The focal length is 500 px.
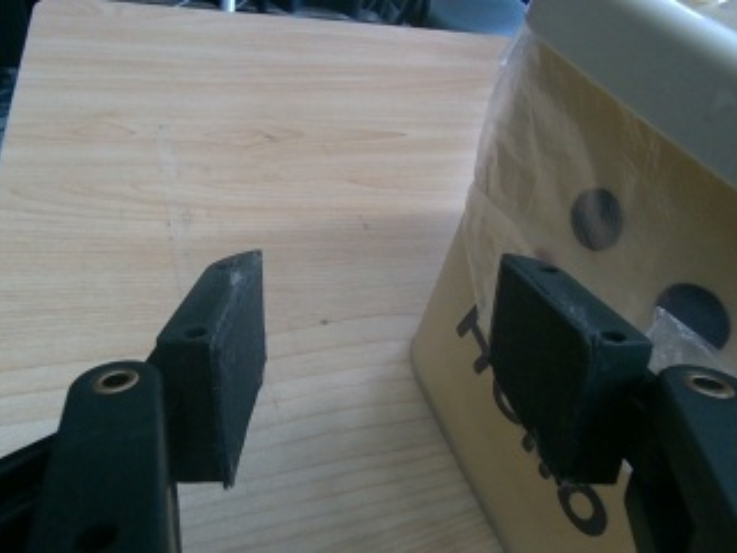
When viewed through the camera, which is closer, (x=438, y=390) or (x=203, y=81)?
(x=438, y=390)

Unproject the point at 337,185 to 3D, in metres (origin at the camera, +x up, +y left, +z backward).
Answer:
(0.051, 0.018, -0.281)

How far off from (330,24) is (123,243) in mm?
328

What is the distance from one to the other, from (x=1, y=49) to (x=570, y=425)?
149.9 cm

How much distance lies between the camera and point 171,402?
0.240ft

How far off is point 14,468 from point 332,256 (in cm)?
18.5

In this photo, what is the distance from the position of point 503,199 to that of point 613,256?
1.46 inches

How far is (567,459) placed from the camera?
7.9 centimetres

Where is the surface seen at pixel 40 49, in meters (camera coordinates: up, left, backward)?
(0.149, 0.214, -0.308)

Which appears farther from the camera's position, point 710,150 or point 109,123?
point 109,123

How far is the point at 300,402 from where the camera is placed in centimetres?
18.3

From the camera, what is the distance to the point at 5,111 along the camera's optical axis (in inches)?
45.03

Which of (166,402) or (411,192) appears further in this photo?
(411,192)

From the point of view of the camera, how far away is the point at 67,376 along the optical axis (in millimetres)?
166

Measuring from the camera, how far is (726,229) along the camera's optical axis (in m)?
0.088

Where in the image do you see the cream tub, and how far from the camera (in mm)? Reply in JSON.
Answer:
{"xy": [650, 173], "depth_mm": 98}

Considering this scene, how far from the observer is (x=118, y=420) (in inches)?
2.35

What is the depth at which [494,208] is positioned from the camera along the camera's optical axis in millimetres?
142
